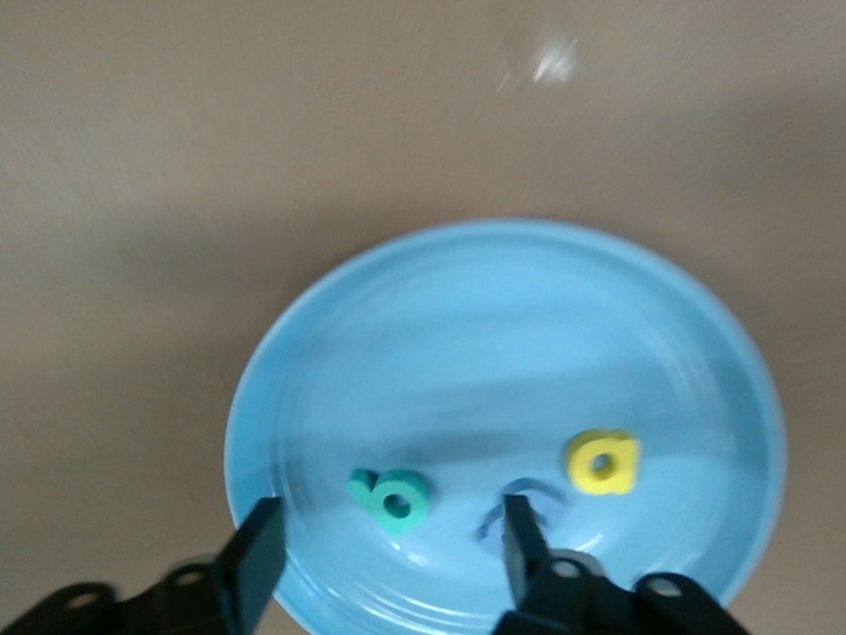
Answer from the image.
Question: In the image, to point at the blue plate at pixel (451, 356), up or down for the end effector?
Answer: up

Question: Check: the blue plate lies to the left of the end effector?
Answer: no

Question: How far in the gripper's pointing direction does the blue plate lie beyond the fingertips?
Answer: ~0.028 m

